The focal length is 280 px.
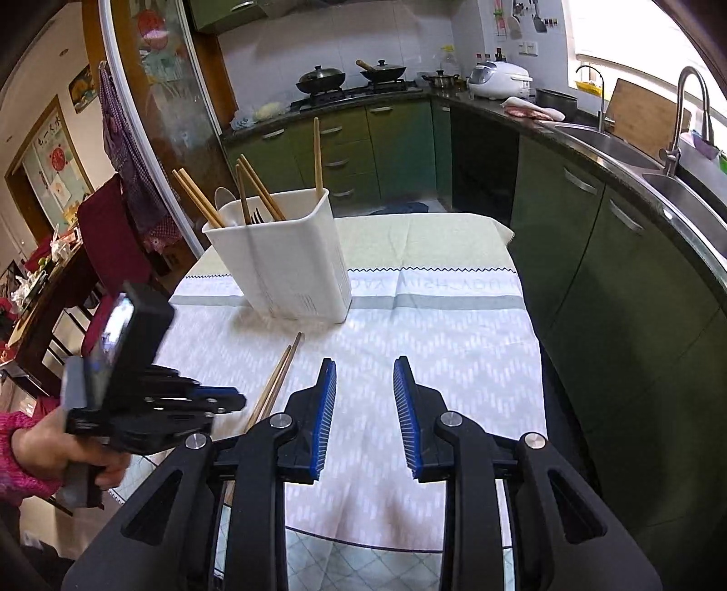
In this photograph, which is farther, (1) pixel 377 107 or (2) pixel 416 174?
(2) pixel 416 174

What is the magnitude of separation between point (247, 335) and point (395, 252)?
0.252 meters

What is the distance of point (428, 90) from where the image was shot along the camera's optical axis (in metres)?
1.341

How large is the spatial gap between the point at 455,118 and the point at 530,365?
133.2 cm

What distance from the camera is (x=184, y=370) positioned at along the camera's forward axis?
0.342 m

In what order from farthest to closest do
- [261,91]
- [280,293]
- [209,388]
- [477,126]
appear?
[261,91] → [477,126] → [280,293] → [209,388]

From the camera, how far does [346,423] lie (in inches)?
10.40

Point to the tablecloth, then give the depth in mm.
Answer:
(455, 318), 325 mm

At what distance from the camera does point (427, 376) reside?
0.281 metres

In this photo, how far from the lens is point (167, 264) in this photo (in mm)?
1889

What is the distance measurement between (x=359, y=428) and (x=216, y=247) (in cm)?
24.9

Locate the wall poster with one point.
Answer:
(55, 155)

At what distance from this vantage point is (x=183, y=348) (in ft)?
1.220

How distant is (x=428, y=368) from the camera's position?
0.945 feet

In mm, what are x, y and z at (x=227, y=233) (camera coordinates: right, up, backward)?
(-138, 69, -261)

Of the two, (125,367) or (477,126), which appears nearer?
(125,367)

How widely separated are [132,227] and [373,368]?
1443mm

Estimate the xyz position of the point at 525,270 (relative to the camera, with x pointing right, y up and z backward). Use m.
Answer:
(0.649, 0.118, -0.966)

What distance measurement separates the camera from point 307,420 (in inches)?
3.36
